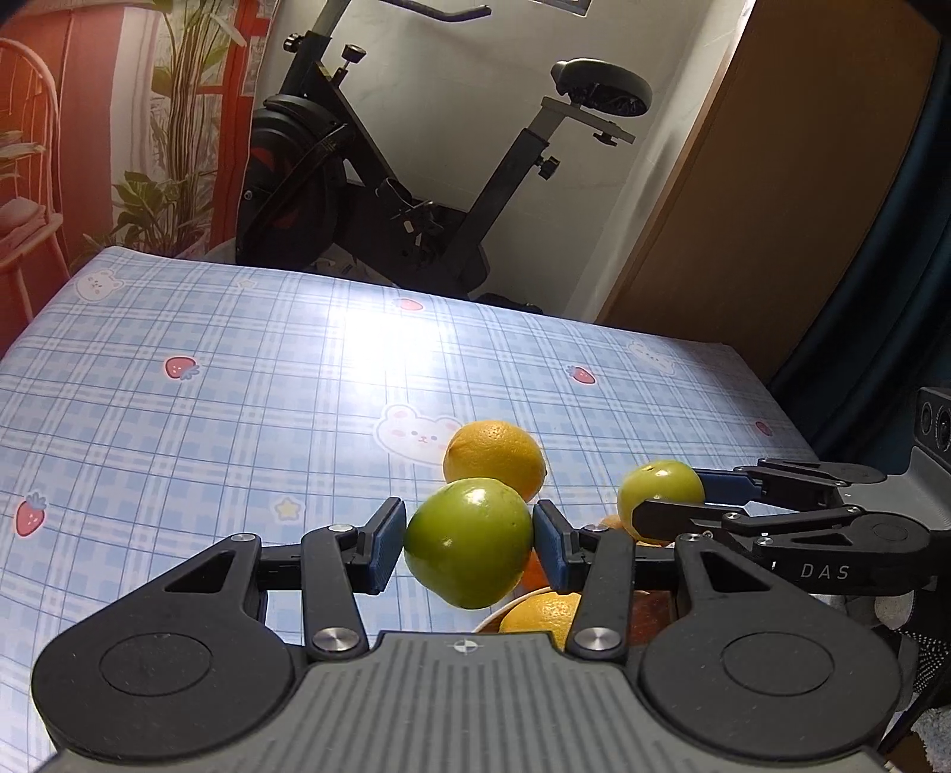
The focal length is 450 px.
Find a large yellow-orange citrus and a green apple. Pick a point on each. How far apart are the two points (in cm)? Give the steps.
Large yellow-orange citrus: at (495, 455), depth: about 23.9 cm
Green apple: at (470, 541), depth: about 13.2 cm
Gap in the image plane: about 2.0 cm
Depth gap = 23.9 - 13.2 = 10.7 cm
Total distance = sqrt(gap in the image plane^2 + depth gap^2) = sqrt(2.0^2 + 10.7^2) = 10.9 cm
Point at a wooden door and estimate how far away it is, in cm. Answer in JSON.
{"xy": [773, 179], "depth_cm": 44.2}
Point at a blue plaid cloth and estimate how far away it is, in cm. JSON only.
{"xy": [238, 387], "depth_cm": 28.2}
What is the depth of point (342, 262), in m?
1.171
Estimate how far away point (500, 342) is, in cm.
41.8
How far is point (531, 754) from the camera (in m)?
0.037
